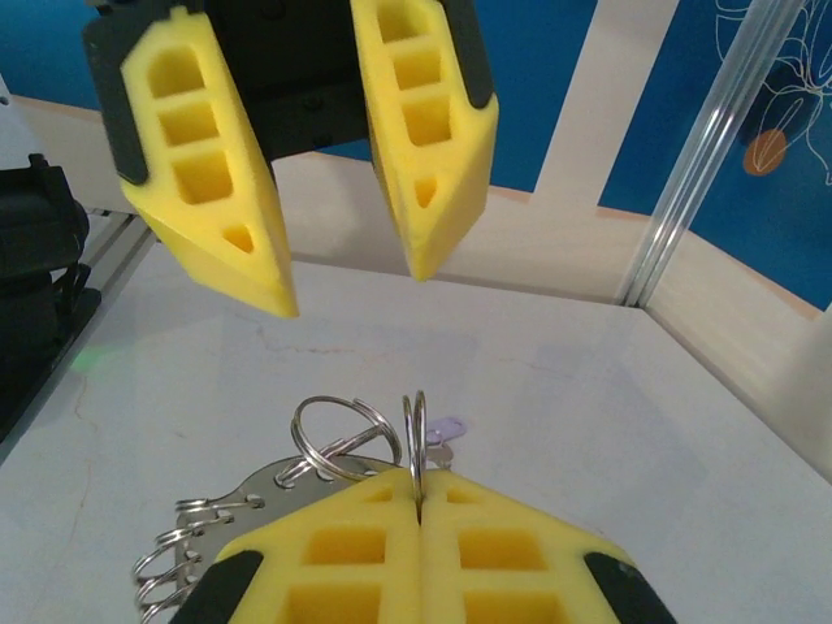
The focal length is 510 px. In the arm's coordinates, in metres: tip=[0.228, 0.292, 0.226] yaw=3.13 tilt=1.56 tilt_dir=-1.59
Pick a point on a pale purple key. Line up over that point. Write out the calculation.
Pale purple key: pixel (443, 429)
Going straight down, the gripper lands: below the picture
Gap right in the picture ≈ 0.077 m
Gap up in the picture ≈ 0.278 m
Picture right, in the arm's axes = (cos(yaw), sin(yaw)) = (cos(3.13), sin(3.13)) = (-1.000, 0.012)
Picture up, in the arm's axes = (-sin(yaw), cos(yaw)) = (-0.012, -1.000)
Move = gap right * picture right + gap up * picture up = 0.077 * (-1.000, 0.012) + 0.278 * (-0.012, -1.000) = (-0.080, -0.277) m
Goal = tip + move = (0.228, 0.292) + (-0.080, -0.277) = (0.148, 0.015) m
Length of the move = sqrt((-0.080)^2 + (-0.277)^2) = 0.288 m
Lined up before the move (within 0.02 m)? 0.288 >= 0.02, so no
